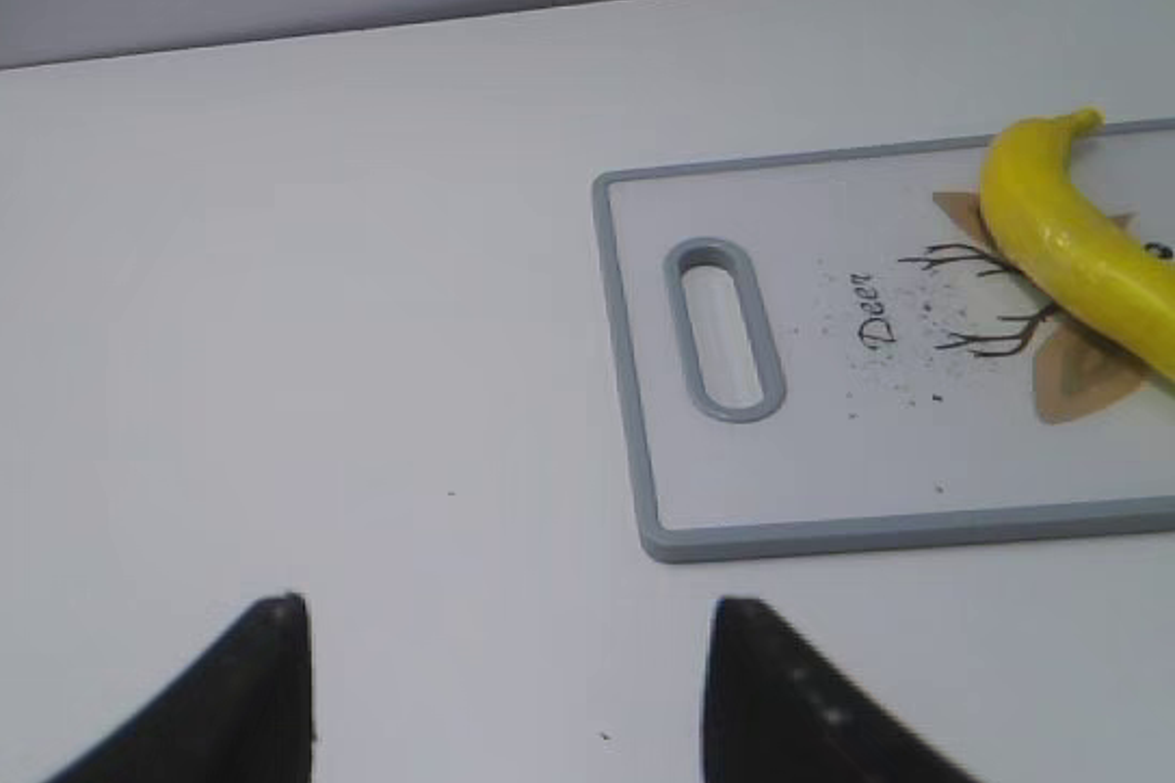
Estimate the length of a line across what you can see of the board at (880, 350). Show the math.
Real size: about 19.4 cm
Opposite edges: (617, 376), (1086, 331)
Apparent size = sqrt((1086 - 617)^2 + (376 - 331)^2) = 471 px
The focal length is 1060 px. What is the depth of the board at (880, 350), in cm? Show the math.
Depth = focal length * real size / apparent size = 1060 * 19.4 / 471 = 43.7 cm
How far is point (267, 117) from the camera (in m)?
0.62
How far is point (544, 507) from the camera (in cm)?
42.0
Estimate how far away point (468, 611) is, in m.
0.39
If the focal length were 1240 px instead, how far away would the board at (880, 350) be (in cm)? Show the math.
Depth = focal length * real size / apparent size = 1240 * 19.4 / 471 = 51.1 cm
